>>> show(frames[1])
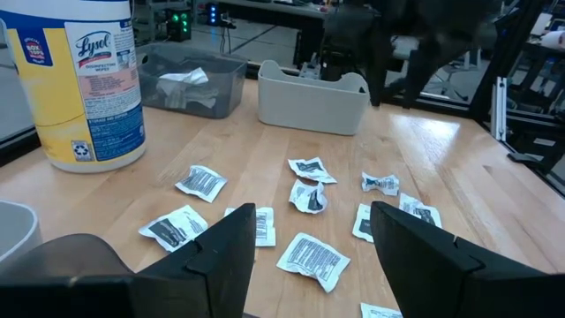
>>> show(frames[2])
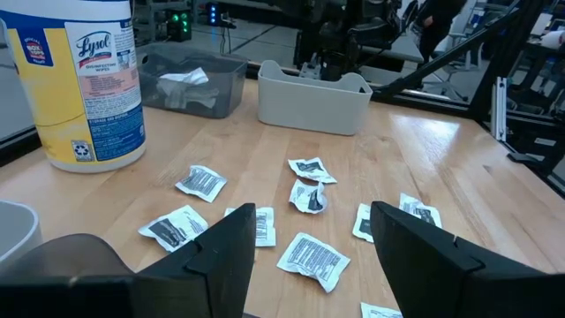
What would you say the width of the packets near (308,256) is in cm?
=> Approx. 5.4 centimetres
